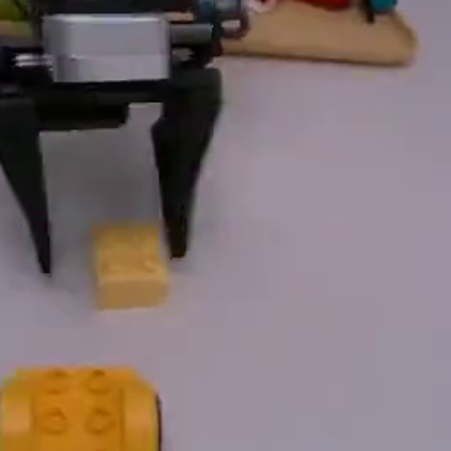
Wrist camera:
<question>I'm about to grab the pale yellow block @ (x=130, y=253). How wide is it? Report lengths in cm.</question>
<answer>3.2</answer>
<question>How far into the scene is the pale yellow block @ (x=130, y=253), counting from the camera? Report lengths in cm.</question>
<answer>30.8</answer>
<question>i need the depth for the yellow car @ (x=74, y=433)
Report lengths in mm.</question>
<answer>235</answer>
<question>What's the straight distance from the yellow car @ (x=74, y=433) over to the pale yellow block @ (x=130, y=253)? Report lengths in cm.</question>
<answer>9.2</answer>
